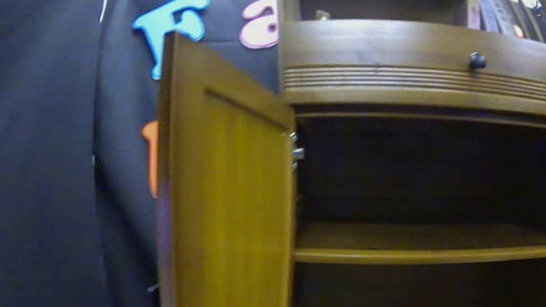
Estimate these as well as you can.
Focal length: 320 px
Prompt: depth from camera for the spot at x=289, y=194
[A] 302.0 centimeters
[B] 151.4 centimeters
[C] 75.9 centimeters
[D] 38.1 centimeters
Response: D

Prompt: Which of the spot at x=126, y=142 or the spot at x=26, y=95 is the shorter distance from the camera?
[A] the spot at x=126, y=142
[B] the spot at x=26, y=95
Response: B

Prompt: How far is the spot at x=26, y=95 away from the spot at x=126, y=142?
[A] 16.5 centimeters
[B] 30.4 centimeters
Response: B

